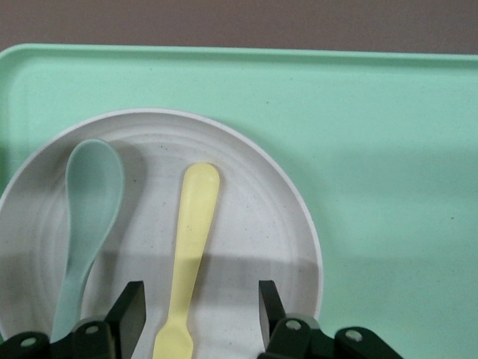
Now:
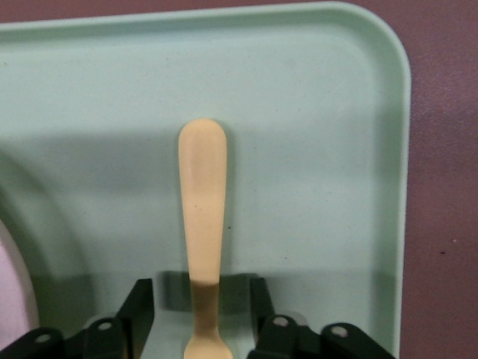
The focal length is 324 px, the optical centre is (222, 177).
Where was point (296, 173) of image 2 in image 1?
out of view
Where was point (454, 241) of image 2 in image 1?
out of view
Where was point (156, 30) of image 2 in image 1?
[420, 65]
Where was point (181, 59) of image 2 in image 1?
[435, 88]
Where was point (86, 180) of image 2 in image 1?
[346, 174]
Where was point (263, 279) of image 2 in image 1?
on the gripper
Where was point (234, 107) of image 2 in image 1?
[471, 126]
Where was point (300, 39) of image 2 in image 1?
out of view
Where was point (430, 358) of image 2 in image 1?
out of view
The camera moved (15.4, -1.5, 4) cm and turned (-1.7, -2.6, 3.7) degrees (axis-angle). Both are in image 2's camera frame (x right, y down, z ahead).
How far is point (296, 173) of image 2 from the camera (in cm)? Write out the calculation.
Same point in image 1: out of view, so can't triangulate
Depth ≈ 14.8 cm
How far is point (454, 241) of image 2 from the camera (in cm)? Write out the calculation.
Same point in image 1: out of view, so can't triangulate
Depth ≈ 14.7 cm
